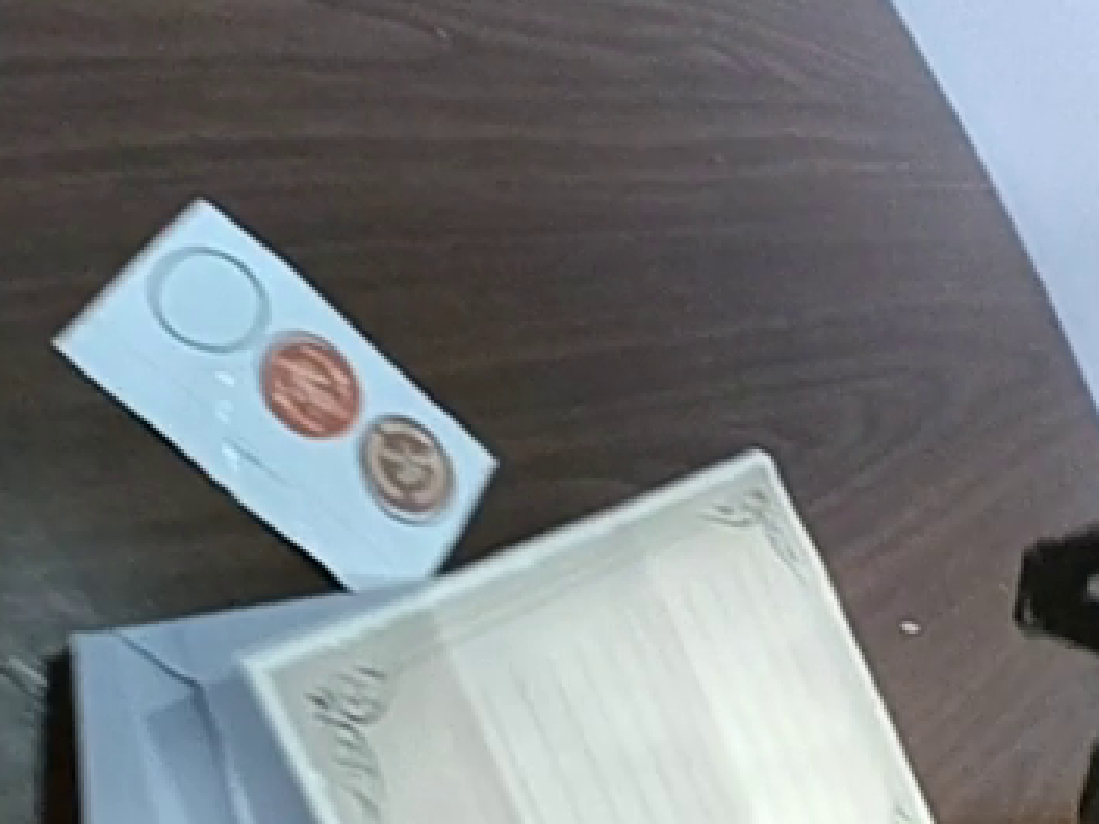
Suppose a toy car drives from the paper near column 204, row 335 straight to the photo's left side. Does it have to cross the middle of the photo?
No
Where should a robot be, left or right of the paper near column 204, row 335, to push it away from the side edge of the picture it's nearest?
Left
